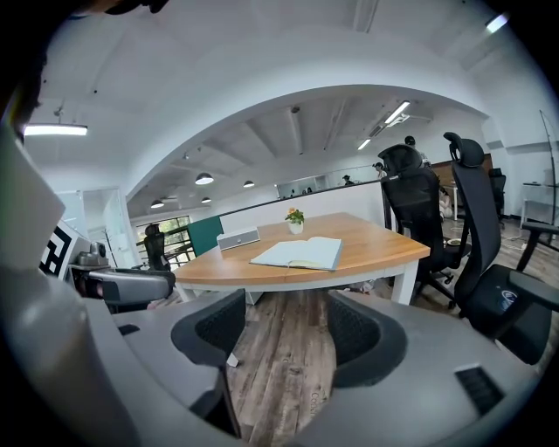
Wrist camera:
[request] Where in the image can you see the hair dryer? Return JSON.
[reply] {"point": null}
